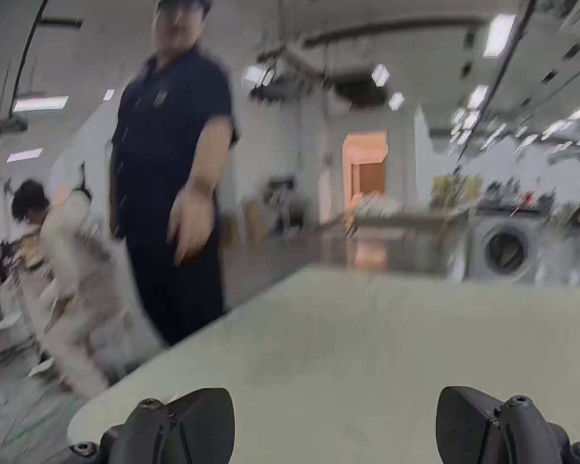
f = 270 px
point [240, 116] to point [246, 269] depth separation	2.11 m
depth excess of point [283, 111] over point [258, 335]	6.15 m
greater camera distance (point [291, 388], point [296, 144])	point [296, 144]
